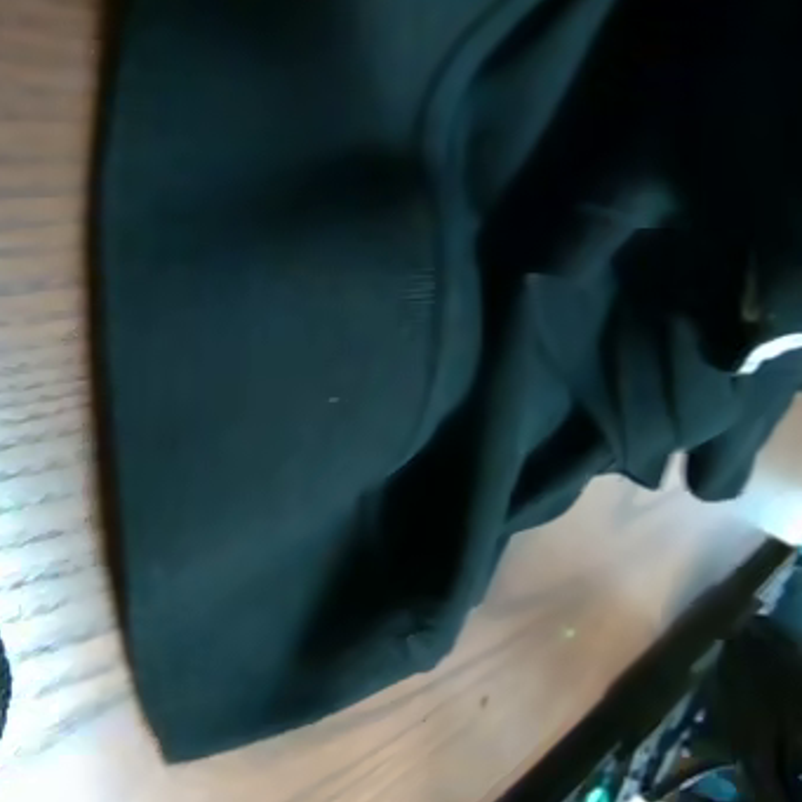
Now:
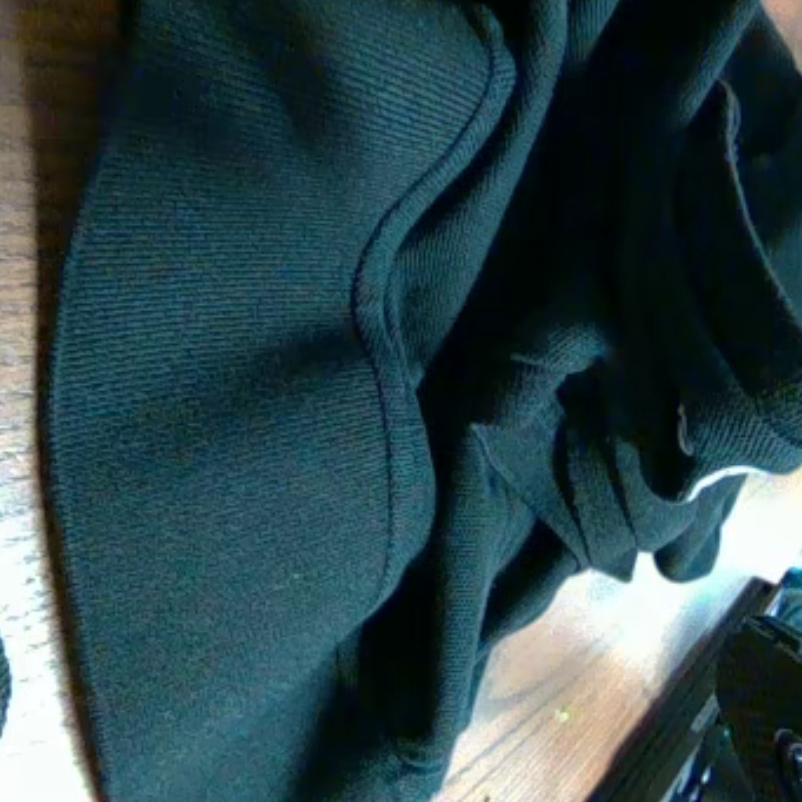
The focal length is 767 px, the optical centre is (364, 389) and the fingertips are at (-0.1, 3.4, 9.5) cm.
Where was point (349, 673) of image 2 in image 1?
[371, 528]
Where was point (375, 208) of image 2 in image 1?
[452, 24]
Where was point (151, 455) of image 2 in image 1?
[201, 244]
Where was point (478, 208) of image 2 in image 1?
[561, 43]
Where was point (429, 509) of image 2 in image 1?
[472, 362]
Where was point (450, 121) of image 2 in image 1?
out of view
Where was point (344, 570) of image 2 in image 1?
[382, 402]
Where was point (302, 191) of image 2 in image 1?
out of view
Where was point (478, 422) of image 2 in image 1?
[534, 272]
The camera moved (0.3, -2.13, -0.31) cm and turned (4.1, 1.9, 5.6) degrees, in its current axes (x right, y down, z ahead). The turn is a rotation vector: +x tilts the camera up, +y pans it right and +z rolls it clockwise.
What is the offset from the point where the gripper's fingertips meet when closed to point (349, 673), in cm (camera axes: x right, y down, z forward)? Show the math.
In image 1: (371, 528)
Lens distortion: small
Corrected for the turn = (371, 528) rotated by (-4.1, -1.9, -5.6) degrees = (362, 585)
Shift in y = 585 - 673 = -88 px
Pixels from centre = 585 - 389 = 196 px
Depth = (focal length · move down - pixels from centre · move ahead) / shift = (767 · (-2.13) - 196 · (-0.31)) / (-88) = (-1633.71 - (-60.76)) / (-88) = -1572.95 / (-88) = 17.9 cm
Right of the camera = (x - centre x) · depth / focal length = (349 - 364) · 17.9 / 767 = -0.4 cm
Down from the camera = (y - centre y) · depth / focal length = (673 - 389) · 17.9 / 767 = 6.6 cm
Offset = (right, down, depth) - fingertips = (-0.4, 6.6, 17.9) - (-0.1, 3.4, 9.5) = (-0.3, 3.2, 8.4) cm
Between the fingers? no
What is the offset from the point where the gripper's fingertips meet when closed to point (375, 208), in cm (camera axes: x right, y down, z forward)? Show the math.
In image 1: (452, 24)
Lens distortion: small
Corrected for the turn = (452, 24) rotated by (-4.1, -1.9, -5.6) degrees = (392, 85)
Shift in y = 85 - 208 = -123 px
Pixels from centre = 85 - 389 = -304 px
Depth = (focal length · move down - pixels from centre · move ahead) / shift = (767 · (-2.13) - (-304) · (-0.31)) / (-123) = (-1633.71 - 94.24) / (-123) = -1727.95 / (-123) = 14.0 cm
Right of the camera = (x - centre x) · depth / focal length = (375 - 364) · 14.0 / 767 = 0.2 cm
Down from the camera = (y - centre y) · depth / focal length = (208 - 389) · 14.0 / 767 = -3.3 cm
Offset = (right, down, depth) - fingertips = (0.2, -3.3, 14.0) - (-0.1, 3.4, 9.5) = (0.3, -6.7, 4.5) cm
Between the fingers? no
